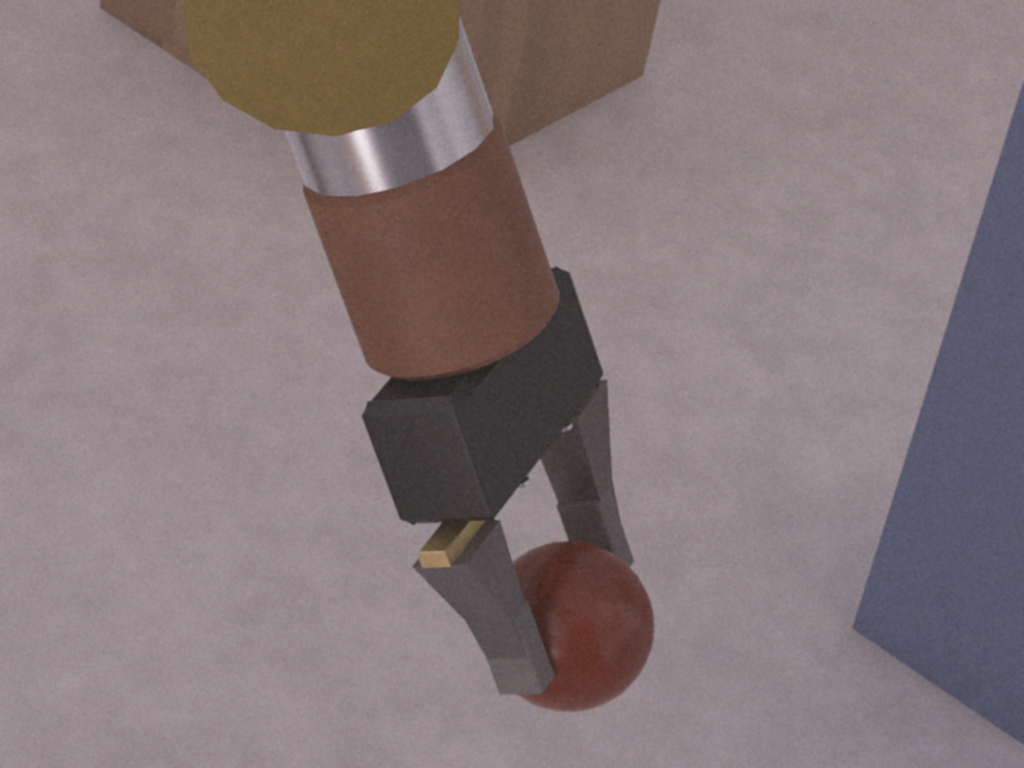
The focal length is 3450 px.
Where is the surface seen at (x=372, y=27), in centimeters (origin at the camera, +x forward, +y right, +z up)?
(100.6, -4.1, 10.4)

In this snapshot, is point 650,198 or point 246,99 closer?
point 246,99

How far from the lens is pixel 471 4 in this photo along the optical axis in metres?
3.456

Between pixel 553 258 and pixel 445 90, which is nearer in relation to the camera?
pixel 445 90

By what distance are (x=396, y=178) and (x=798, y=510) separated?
2.273m

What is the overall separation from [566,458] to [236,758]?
5.894ft

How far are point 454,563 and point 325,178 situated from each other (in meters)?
0.127

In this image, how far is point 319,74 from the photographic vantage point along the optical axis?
101.6 cm

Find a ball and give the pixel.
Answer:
(586, 622)

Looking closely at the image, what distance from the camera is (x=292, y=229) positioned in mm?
3496

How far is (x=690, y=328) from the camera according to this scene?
11.416 ft

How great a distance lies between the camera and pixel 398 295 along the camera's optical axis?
41.56 inches

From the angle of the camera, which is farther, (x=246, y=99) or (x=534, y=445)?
(x=534, y=445)

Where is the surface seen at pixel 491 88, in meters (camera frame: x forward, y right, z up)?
(3.576, -0.021, 0.307)

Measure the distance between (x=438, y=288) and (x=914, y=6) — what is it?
120.54 inches

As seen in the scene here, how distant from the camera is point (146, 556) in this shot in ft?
10.097

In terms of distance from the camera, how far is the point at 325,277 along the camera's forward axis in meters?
3.443

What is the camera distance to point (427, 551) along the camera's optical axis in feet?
3.514
